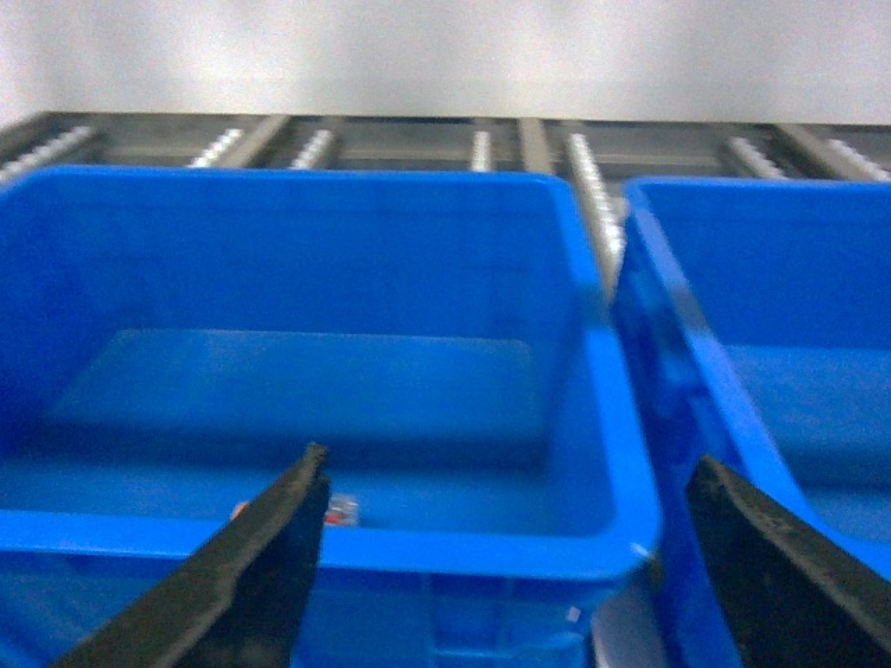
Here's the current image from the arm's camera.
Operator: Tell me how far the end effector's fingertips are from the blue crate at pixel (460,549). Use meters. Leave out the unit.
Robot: 0.093
